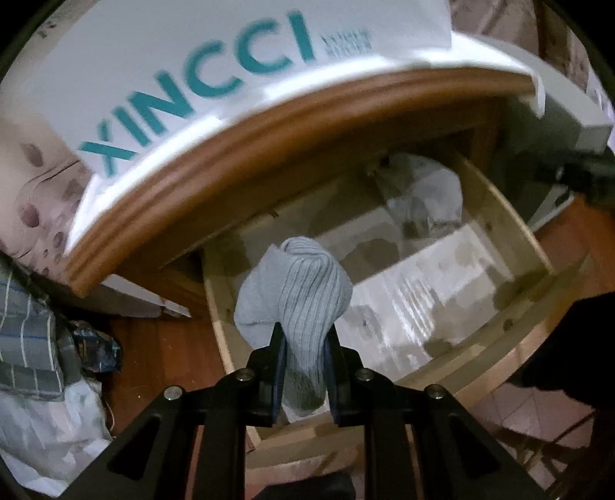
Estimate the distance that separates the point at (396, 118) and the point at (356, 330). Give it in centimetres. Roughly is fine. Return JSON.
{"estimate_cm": 22}

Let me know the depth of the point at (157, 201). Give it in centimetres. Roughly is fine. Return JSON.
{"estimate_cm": 10}

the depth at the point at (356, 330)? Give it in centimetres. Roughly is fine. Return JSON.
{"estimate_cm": 26}

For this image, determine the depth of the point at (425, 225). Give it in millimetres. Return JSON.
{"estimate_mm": 262}

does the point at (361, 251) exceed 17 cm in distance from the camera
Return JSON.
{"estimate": true}

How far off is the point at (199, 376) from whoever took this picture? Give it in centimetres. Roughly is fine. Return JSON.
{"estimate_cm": 54}

